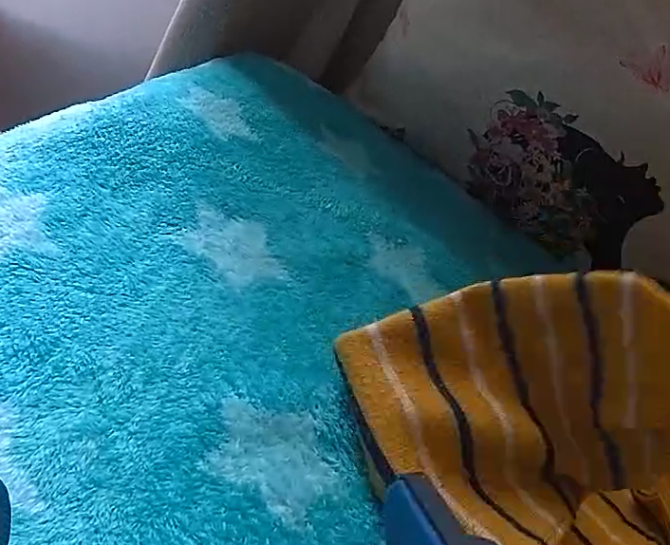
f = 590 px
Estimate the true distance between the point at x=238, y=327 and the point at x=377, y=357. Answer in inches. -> 2.4 in
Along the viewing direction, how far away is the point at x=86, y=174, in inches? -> 10.0 in
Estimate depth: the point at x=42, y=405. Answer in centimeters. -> 16.6 cm
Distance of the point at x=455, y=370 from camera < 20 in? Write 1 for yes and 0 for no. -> 1
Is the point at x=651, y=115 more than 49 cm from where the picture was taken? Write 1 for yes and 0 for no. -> 0
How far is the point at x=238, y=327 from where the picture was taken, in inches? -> 9.4 in
